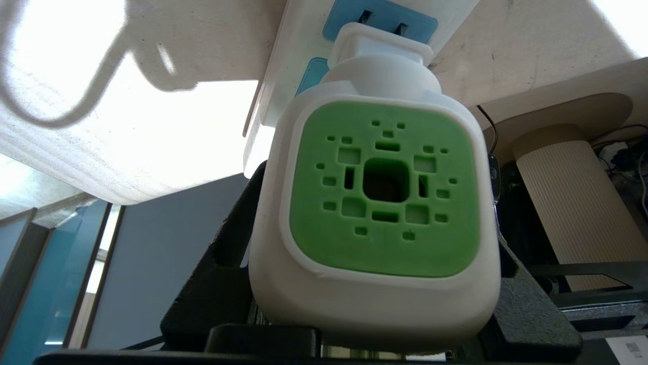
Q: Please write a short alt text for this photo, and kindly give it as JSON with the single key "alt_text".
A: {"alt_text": "A white, rounded device with a patterned green panel, seen up close in front of a black gripper, with a white strip with blue sections behind it."}
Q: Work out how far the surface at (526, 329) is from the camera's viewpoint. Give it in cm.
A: 6.6
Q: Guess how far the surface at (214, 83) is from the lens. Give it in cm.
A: 16.4
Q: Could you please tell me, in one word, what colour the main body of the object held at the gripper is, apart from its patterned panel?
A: White
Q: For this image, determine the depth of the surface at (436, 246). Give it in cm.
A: 6.5
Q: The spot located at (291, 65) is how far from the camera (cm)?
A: 14.4
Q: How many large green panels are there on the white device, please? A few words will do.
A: Just one panel
